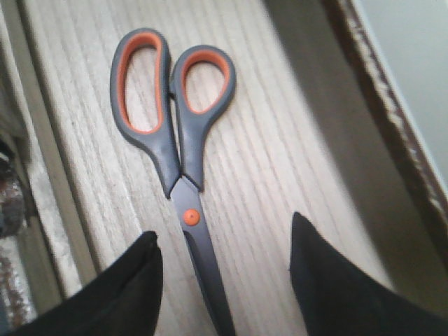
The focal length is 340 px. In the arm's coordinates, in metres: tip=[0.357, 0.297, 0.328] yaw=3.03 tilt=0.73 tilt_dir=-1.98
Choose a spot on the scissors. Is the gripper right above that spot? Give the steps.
Scissors: pixel (191, 152)
Going straight down, the gripper lands at: (192, 264)
Offset right in the image ≈ -0.003 m
Offset up in the image ≈ 0.062 m
Image right, in the arm's axes = (cos(yaw), sin(yaw)) = (cos(3.03), sin(3.03)) = (-0.994, 0.111)
Image up, in the arm's axes = (-sin(yaw), cos(yaw)) = (-0.111, -0.994)
Move = offset right × image right + offset up × image up = -0.003 × (-0.994, 0.111) + 0.062 × (-0.111, -0.994) = (-0.004, -0.062) m
Target = tip + move = (0.357, 0.297) + (-0.004, -0.062) = (0.353, 0.235) m
Distance to move = √((-0.004)² + (-0.062)²) = 0.062 m
Lined up (within 0.02 m)? 0.062 ≥ 0.02, so no
